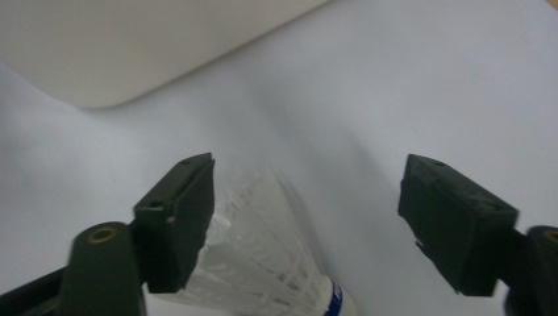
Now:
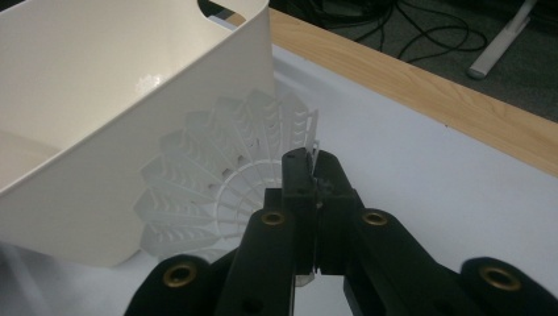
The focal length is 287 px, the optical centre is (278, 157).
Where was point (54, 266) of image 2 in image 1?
out of view
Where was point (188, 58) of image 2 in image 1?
out of view
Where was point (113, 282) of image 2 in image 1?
[88, 135]
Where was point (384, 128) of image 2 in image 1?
[528, 33]
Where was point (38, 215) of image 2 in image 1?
out of view
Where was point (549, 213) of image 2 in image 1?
out of view
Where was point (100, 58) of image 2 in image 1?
out of view
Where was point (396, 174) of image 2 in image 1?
[537, 99]
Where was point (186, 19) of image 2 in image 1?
out of view
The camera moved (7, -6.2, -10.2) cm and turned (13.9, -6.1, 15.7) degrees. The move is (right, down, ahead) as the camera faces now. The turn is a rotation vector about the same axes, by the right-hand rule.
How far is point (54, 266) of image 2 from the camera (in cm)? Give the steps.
Match in image 1: out of view, so can't triangulate
Depth by eye ~ 26.6 cm
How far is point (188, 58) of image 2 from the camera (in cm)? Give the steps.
Match in image 1: out of view, so can't triangulate
Depth by eye ~ 37.6 cm
